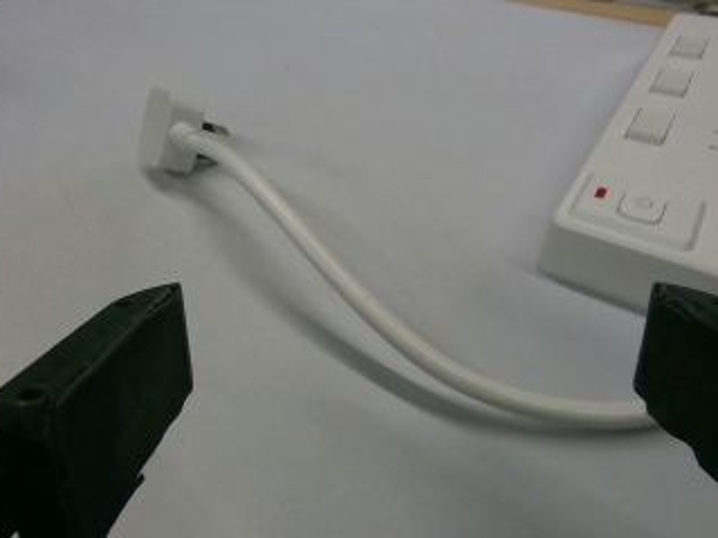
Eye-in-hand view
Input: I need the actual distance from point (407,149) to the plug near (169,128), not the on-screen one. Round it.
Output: 11 cm
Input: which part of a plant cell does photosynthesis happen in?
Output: the chloroplast
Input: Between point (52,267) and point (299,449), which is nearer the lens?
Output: Point (299,449)
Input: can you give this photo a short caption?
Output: white plug and cable near a power strip
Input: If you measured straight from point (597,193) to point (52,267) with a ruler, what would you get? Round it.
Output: 21 cm
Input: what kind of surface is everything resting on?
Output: a plain, pale flat surface
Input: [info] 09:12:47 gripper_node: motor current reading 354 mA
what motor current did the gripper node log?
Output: it logged a motor current of 354 mA.
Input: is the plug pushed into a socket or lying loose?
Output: it's lying loose, with its metal prongs showing.
